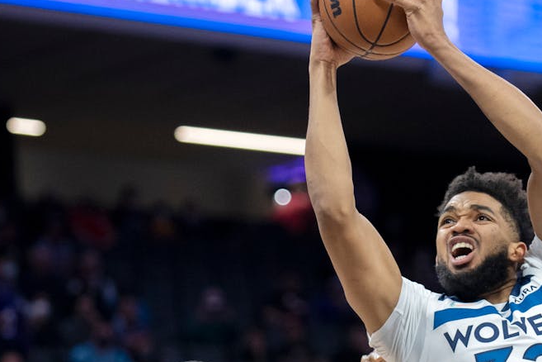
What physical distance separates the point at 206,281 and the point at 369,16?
13569mm

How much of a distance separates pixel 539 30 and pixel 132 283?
6061mm

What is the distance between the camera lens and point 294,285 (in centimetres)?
1795

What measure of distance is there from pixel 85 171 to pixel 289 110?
15.2 feet

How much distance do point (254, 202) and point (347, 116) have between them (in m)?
3.28

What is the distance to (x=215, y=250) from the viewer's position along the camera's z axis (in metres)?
19.2

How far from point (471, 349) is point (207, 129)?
18.5 m

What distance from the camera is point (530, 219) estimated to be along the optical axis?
501 centimetres

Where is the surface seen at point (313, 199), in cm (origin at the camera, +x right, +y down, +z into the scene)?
(13, 6, 470)

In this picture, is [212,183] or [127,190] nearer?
[127,190]

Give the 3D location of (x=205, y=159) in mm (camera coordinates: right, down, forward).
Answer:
(-1044, -349, 25147)

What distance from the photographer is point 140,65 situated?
1980cm

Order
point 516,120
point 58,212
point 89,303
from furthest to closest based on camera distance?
1. point 58,212
2. point 89,303
3. point 516,120

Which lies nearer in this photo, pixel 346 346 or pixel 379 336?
pixel 379 336

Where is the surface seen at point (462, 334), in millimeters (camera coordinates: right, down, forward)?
(591, 472, 4783)

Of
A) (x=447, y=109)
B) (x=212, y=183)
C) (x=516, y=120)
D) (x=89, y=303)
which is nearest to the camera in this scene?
(x=516, y=120)

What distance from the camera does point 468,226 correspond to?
4925mm

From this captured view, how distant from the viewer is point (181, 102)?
71.0 feet

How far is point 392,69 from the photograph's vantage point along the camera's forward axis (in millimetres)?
19429

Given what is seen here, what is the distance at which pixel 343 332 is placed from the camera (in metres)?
17.7

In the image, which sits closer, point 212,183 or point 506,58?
point 506,58

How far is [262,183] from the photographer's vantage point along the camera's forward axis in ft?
82.1

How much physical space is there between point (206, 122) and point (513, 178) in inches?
700
